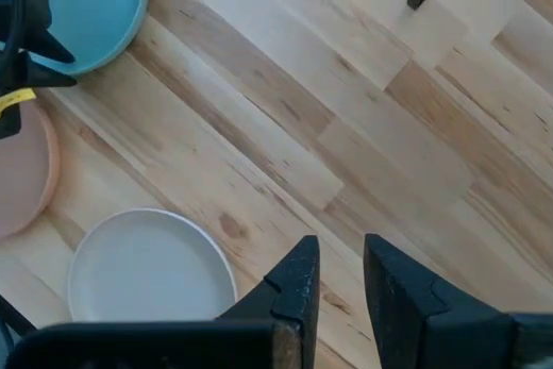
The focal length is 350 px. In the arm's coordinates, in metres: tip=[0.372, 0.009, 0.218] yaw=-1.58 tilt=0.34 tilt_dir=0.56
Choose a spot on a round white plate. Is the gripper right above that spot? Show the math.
Round white plate: at (150, 273)
Spot straight below the gripper: (365, 194)
Gap right in the image ≈ -0.225 m
Gap up in the image ≈ -0.088 m
Image right, in the arm's axes = (cos(yaw), sin(yaw)) = (cos(-1.58), sin(-1.58)) = (-0.009, -1.000)
Image up, in the arm's axes = (-sin(yaw), cos(yaw)) = (1.000, -0.009)
Move = gap right × image right + gap up × image up = -0.225 × (-0.009, -1.000) + (-0.088) × (1.000, -0.009) = (-0.086, 0.226) m
Target = tip + move = (0.372, 0.009) + (-0.086, 0.226) = (0.286, 0.235) m
Length of the move = √((-0.086)² + 0.226²) = 0.242 m
Lined up (within 0.02 m)? 0.242 ≥ 0.02, so no
